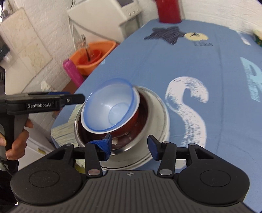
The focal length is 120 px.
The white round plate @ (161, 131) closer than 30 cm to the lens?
yes

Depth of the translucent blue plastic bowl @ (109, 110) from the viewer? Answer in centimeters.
approximately 20.1 cm

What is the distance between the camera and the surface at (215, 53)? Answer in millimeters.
approximately 319 mm

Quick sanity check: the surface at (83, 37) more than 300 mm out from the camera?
yes

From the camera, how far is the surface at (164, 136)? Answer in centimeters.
approximately 17.6 cm

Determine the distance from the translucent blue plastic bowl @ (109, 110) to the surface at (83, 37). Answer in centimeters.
approximately 68.9 cm

